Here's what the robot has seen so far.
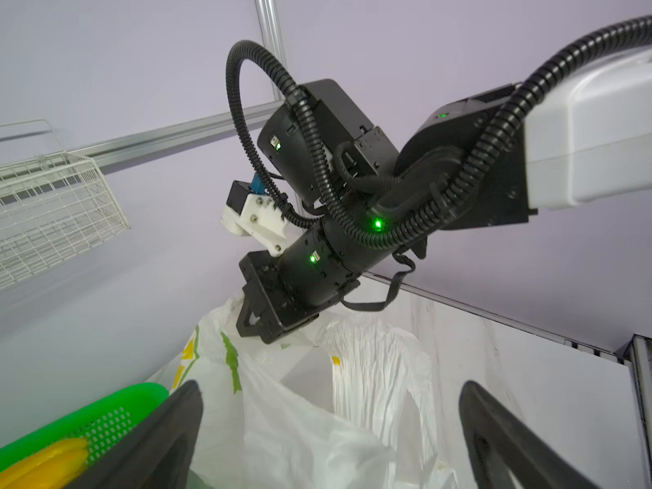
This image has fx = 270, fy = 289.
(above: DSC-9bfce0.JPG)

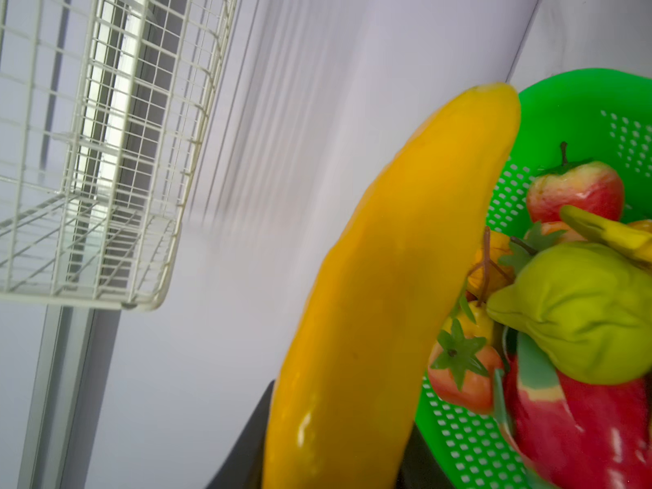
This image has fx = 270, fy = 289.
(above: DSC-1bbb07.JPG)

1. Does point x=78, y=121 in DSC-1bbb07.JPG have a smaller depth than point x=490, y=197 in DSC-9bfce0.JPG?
no
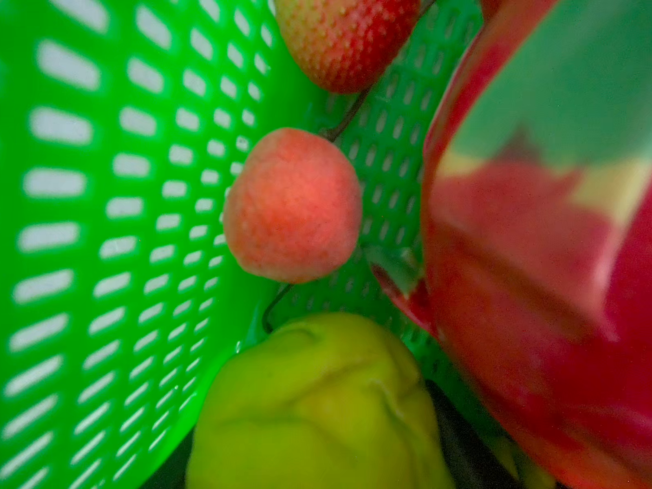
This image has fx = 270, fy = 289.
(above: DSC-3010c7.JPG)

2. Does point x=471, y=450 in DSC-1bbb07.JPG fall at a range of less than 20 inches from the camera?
yes
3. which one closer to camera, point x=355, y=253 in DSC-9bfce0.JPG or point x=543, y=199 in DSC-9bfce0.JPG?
point x=543, y=199 in DSC-9bfce0.JPG
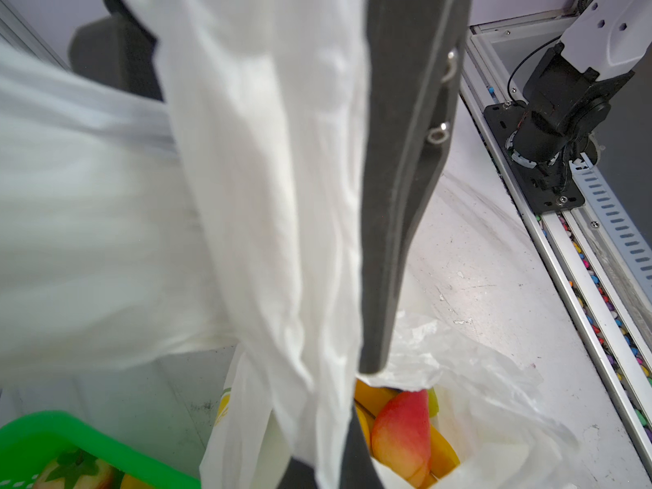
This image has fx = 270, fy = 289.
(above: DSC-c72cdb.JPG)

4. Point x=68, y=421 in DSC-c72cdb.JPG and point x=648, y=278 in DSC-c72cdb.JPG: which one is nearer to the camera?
point x=68, y=421 in DSC-c72cdb.JPG
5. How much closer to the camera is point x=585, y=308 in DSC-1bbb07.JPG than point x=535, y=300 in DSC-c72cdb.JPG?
8.2 inches
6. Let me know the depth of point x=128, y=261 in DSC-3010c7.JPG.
2.3 inches
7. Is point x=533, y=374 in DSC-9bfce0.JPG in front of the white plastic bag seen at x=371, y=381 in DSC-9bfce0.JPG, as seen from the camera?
no
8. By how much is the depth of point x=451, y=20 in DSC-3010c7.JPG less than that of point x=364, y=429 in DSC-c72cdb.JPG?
5.9 inches
